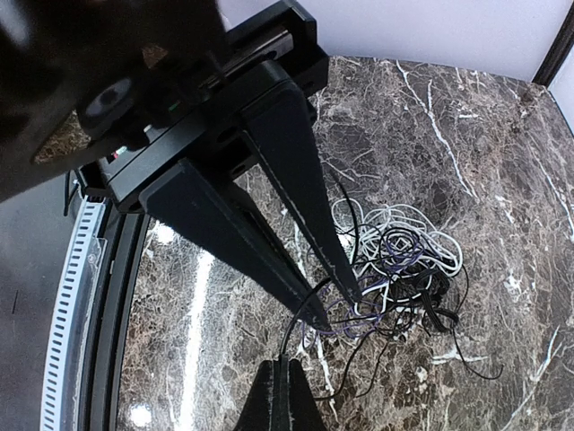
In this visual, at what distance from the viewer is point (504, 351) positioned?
260 mm

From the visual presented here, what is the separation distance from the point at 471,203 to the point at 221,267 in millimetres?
320

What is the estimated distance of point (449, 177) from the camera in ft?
1.184

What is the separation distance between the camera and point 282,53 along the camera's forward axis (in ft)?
0.341

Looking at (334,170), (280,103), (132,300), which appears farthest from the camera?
(334,170)

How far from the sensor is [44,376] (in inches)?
11.21

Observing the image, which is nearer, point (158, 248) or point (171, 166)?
point (171, 166)

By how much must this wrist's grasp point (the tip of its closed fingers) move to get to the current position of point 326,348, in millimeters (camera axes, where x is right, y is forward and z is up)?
(48, 197, -82)

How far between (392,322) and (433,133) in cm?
27.2

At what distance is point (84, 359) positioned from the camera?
0.296 meters

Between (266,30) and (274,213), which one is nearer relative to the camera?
(266,30)

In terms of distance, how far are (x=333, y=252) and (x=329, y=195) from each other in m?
0.256

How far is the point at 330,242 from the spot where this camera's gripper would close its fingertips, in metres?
0.050

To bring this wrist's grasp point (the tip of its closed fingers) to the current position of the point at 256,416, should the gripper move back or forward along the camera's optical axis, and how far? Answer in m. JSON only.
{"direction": "back", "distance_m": 0.031}

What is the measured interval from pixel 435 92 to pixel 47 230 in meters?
0.653

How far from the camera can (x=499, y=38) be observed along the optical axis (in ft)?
1.370

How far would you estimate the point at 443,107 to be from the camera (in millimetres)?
415

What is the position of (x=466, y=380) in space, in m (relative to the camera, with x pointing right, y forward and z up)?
(0.202, 0.255, -0.176)

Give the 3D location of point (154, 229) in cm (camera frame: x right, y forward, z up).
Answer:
(-15.6, 36.6, -1.7)

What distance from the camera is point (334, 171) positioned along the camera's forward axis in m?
0.379

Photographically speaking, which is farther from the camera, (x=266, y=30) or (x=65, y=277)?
(x=65, y=277)

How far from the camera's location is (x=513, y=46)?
42.2cm

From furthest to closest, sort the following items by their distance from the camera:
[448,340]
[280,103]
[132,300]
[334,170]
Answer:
[334,170]
[132,300]
[448,340]
[280,103]

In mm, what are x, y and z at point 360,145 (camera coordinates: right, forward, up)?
(110, 394, 95)

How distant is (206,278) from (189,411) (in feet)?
0.493

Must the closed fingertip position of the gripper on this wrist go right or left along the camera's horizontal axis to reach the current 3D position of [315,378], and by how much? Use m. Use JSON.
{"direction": "right", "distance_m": 0.036}

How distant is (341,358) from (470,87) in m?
0.481
